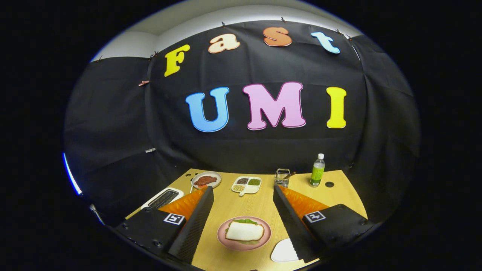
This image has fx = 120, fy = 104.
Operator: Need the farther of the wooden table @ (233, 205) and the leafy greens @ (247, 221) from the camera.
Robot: wooden table
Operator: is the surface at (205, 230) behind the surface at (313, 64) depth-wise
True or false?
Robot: false
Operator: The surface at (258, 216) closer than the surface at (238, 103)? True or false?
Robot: true
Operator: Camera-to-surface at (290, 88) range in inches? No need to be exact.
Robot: 24
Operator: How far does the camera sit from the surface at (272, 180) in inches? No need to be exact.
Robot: 27
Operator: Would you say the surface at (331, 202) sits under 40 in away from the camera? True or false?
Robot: true
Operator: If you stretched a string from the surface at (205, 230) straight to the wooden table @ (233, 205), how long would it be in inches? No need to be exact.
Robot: 8
